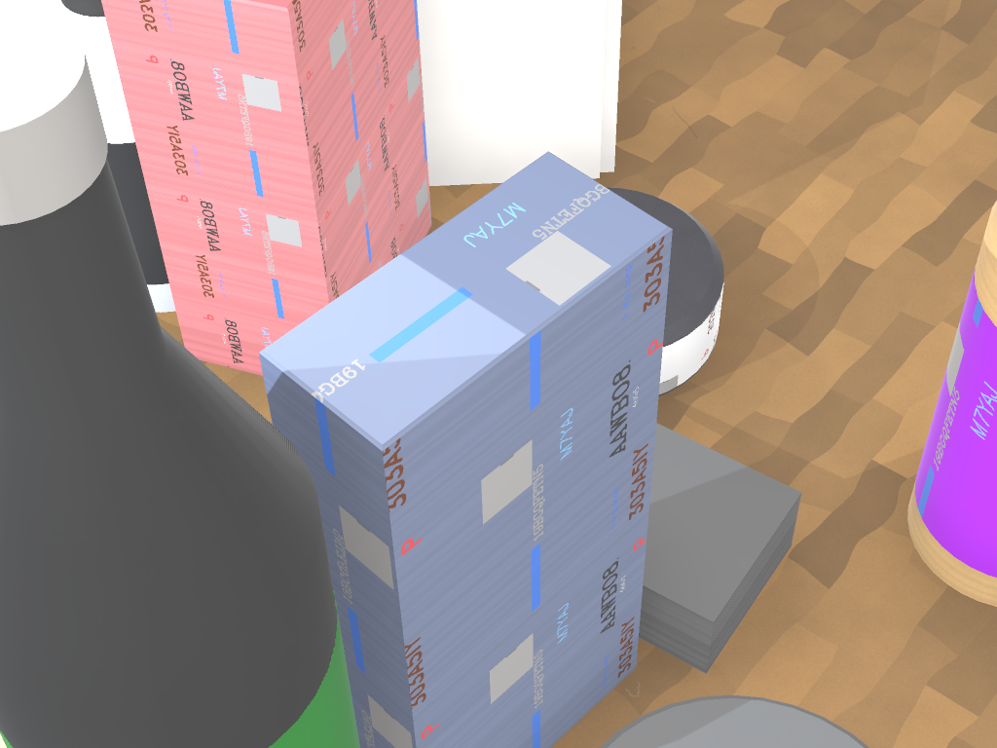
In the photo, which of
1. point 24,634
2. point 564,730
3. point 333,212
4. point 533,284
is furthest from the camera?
point 333,212

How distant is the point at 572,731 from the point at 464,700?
0.081 m

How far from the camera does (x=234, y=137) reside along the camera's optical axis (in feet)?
1.684

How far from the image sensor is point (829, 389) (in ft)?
1.944

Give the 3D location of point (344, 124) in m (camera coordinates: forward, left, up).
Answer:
(0.532, 0.050, 0.081)

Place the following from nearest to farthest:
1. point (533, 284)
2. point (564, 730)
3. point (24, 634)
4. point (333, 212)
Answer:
1. point (24, 634)
2. point (533, 284)
3. point (564, 730)
4. point (333, 212)

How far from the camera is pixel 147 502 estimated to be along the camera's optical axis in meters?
0.287

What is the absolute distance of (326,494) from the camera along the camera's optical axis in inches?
14.55

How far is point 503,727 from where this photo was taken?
0.462 m

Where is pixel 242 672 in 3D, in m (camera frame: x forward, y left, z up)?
(0.311, 0.048, -0.057)

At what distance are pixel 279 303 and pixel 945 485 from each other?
0.230 m

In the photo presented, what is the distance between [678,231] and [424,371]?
0.269 metres

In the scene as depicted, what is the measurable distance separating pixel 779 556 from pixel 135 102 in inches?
9.96

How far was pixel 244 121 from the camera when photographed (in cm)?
50.6

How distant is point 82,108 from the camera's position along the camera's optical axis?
240mm

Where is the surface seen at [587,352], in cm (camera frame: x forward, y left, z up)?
(37.6, -2.0, 0.5)

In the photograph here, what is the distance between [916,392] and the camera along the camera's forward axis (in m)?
0.591

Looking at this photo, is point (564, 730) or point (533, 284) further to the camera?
point (564, 730)

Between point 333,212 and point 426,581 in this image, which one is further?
point 333,212

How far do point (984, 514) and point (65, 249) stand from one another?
337 millimetres

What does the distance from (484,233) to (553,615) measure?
0.122m

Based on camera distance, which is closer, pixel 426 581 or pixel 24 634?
pixel 24 634

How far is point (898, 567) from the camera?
1.774ft
